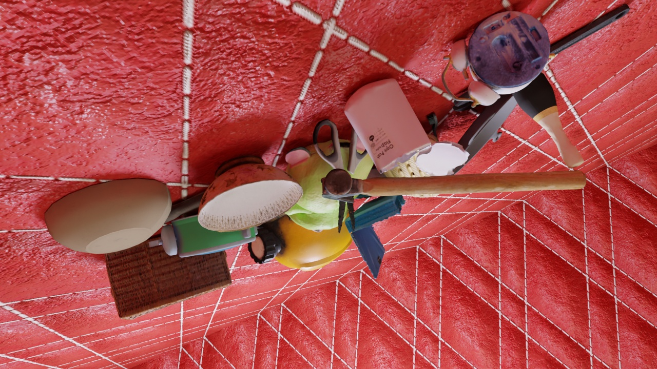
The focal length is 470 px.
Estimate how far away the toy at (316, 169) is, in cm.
72.9
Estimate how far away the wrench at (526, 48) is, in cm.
70.9
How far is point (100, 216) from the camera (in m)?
0.584
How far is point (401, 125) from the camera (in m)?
0.563
